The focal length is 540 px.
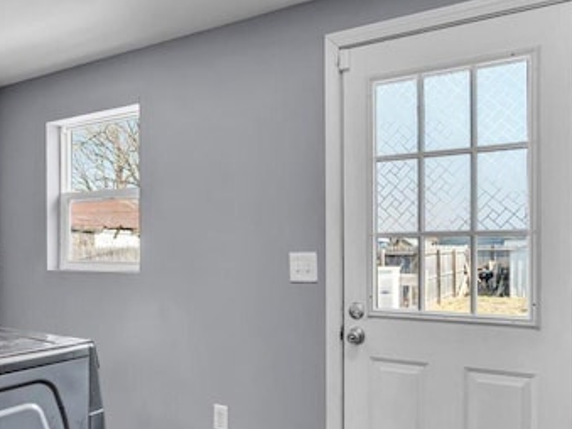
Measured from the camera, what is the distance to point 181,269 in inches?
102

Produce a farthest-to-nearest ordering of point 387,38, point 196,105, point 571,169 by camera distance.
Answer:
1. point 196,105
2. point 387,38
3. point 571,169

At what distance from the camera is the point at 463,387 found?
1965 millimetres

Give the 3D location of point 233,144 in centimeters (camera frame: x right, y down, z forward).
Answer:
(-24, -31, 248)

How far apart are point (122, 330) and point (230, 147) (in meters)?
1.13

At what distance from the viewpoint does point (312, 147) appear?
7.51 ft

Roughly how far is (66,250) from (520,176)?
245cm

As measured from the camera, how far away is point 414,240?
6.82 ft

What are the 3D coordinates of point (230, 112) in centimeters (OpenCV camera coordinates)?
(-26, -46, 250)

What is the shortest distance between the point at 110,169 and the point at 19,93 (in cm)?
84

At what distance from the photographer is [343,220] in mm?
2202

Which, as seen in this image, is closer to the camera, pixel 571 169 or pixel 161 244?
pixel 571 169

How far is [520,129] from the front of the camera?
1.93 meters

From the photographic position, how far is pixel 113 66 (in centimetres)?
289

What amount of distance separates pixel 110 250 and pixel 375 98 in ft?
5.52

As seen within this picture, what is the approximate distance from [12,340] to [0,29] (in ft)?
6.67

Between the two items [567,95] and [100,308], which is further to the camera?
[100,308]

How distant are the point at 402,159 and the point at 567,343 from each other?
2.80ft

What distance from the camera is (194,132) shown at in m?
2.59

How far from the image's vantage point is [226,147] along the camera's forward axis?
2.50 metres

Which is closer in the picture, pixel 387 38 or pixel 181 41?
pixel 387 38

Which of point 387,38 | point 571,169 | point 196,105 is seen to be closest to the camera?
point 571,169

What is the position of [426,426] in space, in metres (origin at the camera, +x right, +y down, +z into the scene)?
(0.52, 0.79, 2.01)
